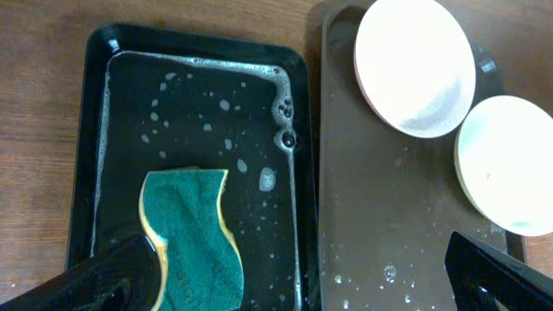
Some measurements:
Which side would I find the brown tray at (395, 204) on relative to my fingers, left or right?
A. right B. left
Answer: A.
Which side would I find the sponge on relative to my fingers, left or right?
A. left B. right
Answer: A.
distance camera the sponge
A. 25.1cm B. 13.5cm
Answer: A.
Would the gripper still be short of the brown tray after advancing 30cm in the direction it points?
A. No B. Yes
Answer: A.
